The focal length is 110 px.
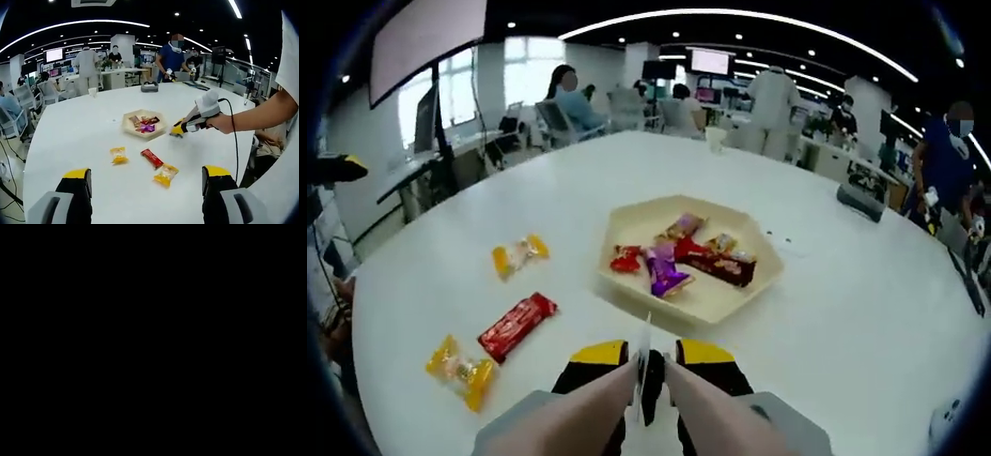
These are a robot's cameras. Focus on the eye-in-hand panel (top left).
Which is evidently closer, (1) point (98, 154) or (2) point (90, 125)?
(1) point (98, 154)

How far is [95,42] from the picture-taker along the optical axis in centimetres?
484.0

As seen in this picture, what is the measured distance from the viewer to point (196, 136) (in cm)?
46.4

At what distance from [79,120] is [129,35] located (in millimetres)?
6016

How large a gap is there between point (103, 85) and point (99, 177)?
308.7 centimetres

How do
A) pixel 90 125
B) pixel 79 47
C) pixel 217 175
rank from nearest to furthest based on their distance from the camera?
pixel 217 175
pixel 90 125
pixel 79 47

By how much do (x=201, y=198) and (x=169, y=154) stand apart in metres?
0.192

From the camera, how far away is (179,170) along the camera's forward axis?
0.304 metres

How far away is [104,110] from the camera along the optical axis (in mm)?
641

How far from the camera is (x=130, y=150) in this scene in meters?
0.375

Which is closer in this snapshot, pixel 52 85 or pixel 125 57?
pixel 52 85

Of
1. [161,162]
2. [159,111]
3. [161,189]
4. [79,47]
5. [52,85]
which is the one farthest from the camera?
[79,47]

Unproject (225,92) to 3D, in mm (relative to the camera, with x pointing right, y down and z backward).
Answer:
(1158, -307, -1394)

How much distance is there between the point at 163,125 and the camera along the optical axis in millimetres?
510

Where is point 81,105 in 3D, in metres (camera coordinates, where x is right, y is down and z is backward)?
(-0.491, -0.051, -0.705)

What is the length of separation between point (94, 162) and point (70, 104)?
0.649 metres

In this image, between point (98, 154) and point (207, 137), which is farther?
point (207, 137)

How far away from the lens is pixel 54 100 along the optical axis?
1.535m

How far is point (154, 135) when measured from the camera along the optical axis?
1.506 feet

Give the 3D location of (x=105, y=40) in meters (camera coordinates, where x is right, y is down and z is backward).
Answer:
(-2.384, -4.048, -5.021)

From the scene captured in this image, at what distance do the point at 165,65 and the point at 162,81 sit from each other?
0.275 m

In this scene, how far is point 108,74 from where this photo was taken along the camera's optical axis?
106.02 inches

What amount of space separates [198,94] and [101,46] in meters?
6.218
